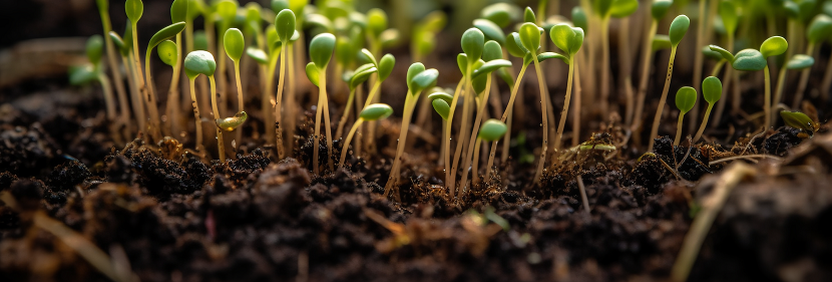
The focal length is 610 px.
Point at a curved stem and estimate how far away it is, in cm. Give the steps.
Position in the image: (544, 124)
Edges: (536, 56), (539, 182)
Size in the image = √((539 − 536)² + (182 − 56)²) = 126 px
True size ≈ 3.9 cm
Distance from the camera = focal length × true size ÷ size in the image = 610 × 3.9 ÷ 126 = 18.9 cm
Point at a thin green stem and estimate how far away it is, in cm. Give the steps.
Position in the image: (662, 101)
Edges: (650, 151), (676, 46)
Size in the image = √((676 − 650)² + (151 − 46)²) = 108 px
True size ≈ 3.4 cm
Distance from the camera = focal length × true size ÷ size in the image = 610 × 3.4 ÷ 108 = 19.2 cm
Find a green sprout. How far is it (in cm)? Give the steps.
Position in the image: (320, 80)
Edges: (318, 173), (321, 33)
Size in the image = √((321 − 318)² + (173 − 33)²) = 140 px
True size ≈ 3.9 cm
Distance from the camera = focal length × true size ÷ size in the image = 610 × 3.9 ÷ 140 = 17.0 cm
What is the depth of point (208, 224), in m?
0.152
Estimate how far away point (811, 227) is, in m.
0.126
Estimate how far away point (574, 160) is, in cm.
19.2
